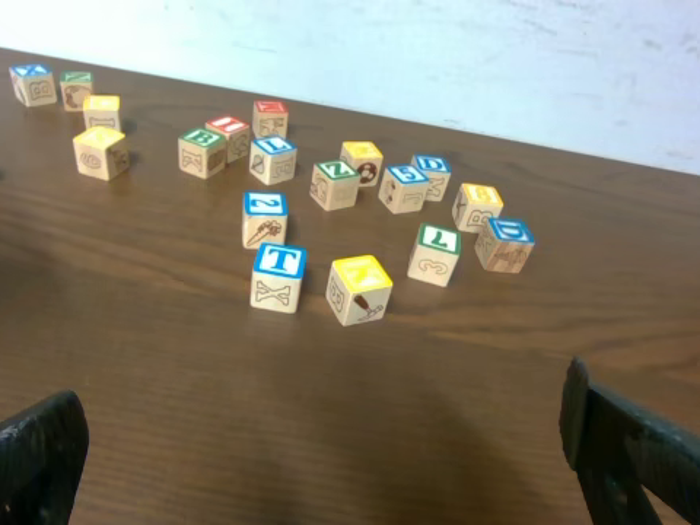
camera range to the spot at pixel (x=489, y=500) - 228 mm.
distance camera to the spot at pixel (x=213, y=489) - 206 mm.
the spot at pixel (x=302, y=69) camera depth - 549 mm.
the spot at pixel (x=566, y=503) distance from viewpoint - 234 mm.
